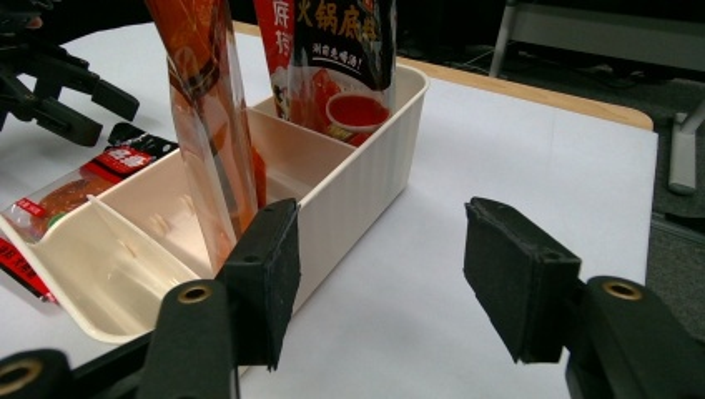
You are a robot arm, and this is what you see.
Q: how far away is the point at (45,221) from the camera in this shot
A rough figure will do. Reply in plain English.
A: Depth: 26 cm.
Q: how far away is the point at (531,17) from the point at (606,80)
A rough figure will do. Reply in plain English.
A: Approximately 60 cm.
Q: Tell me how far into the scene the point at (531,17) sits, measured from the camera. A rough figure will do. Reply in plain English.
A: Maybe 149 cm.
